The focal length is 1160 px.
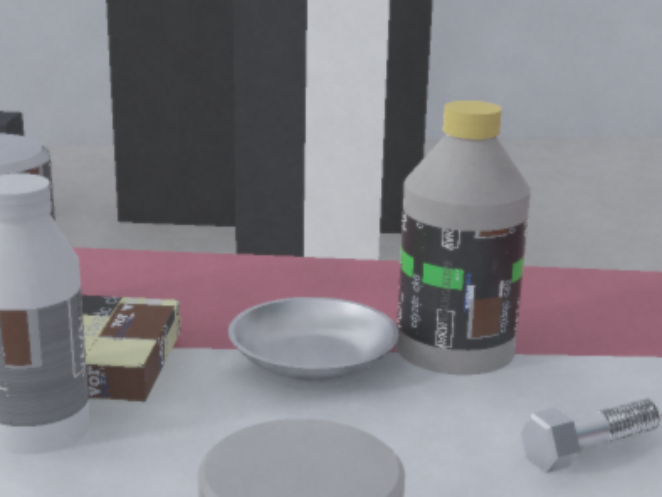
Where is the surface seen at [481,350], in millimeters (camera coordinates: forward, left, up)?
(629, -82, -55)

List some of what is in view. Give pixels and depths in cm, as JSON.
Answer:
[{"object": "box", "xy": [126, 345], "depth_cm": 61.1}, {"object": "bottle", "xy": [462, 249], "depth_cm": 60.7}]

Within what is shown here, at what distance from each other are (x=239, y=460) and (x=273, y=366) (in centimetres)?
23.6

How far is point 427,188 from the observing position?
0.61 metres

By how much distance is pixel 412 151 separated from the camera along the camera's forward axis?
2.72 meters

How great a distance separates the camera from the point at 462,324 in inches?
24.49

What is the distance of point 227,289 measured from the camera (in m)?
0.74

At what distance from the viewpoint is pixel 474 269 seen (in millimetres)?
611

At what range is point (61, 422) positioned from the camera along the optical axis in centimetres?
54.6

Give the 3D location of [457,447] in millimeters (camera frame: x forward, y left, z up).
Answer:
(560, -62, -97)

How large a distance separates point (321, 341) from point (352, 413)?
0.257 ft

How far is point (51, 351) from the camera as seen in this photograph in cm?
53.2

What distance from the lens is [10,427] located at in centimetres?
54.1
